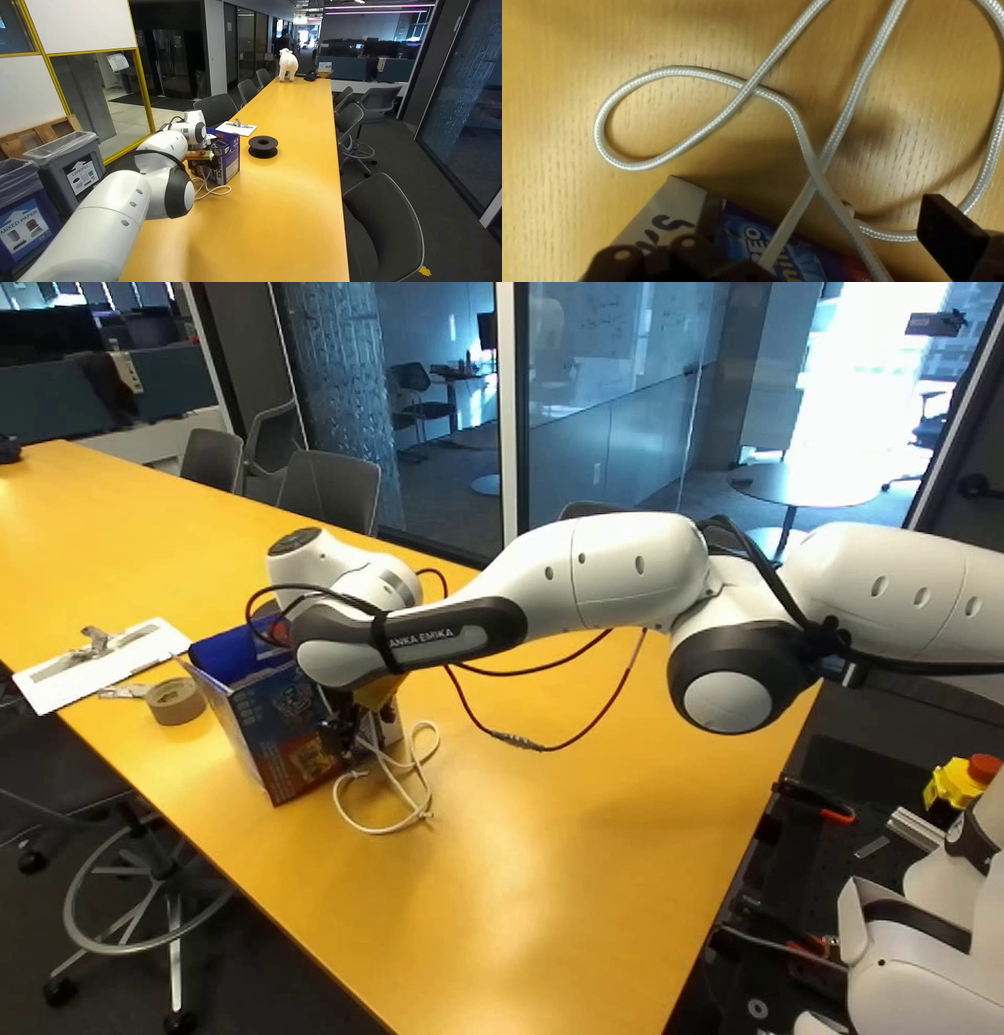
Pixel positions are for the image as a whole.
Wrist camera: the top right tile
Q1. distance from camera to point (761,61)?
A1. In camera coordinates, point (761,61) has a depth of 21.4 centimetres.

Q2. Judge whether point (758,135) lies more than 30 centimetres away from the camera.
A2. No.

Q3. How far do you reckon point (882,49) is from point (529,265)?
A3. Between point (882,49) and point (529,265), the distance is 28.0 centimetres.

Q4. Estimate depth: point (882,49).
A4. The z-distance from the camera to point (882,49) is 20.5 centimetres.

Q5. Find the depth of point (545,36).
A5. Measured from the camera, point (545,36) is 22.2 centimetres away.

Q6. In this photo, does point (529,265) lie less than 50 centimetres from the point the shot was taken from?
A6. Yes.

